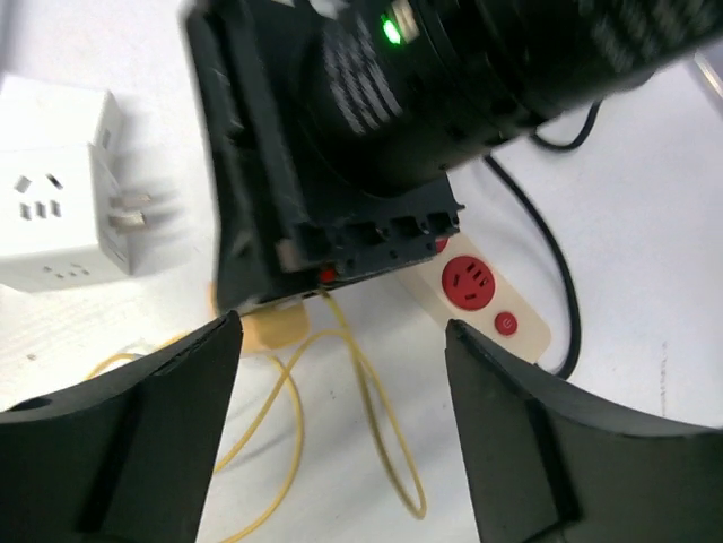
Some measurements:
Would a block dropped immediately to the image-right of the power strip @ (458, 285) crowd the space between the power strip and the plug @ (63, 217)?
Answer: no
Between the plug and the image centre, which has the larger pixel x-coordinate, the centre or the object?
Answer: the centre
